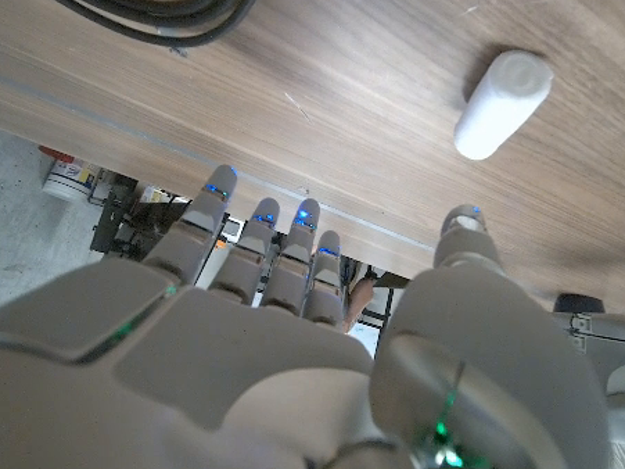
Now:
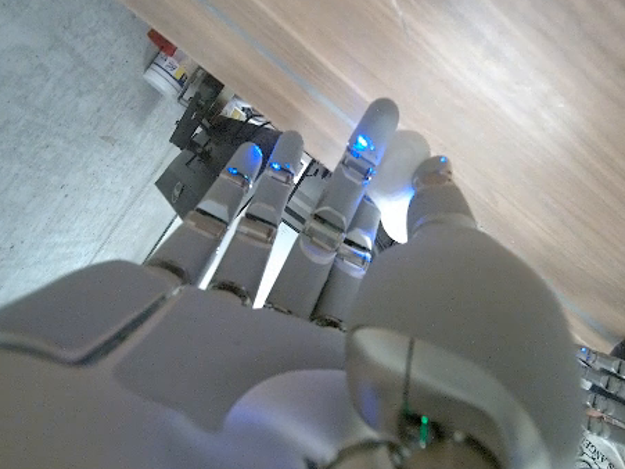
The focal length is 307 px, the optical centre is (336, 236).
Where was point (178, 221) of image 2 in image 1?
hidden
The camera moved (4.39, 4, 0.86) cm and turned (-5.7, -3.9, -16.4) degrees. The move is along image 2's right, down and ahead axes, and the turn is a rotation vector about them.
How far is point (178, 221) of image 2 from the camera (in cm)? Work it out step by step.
Match in image 1: hidden, so can't triangulate
Estimated depth ≈ 223.3 cm
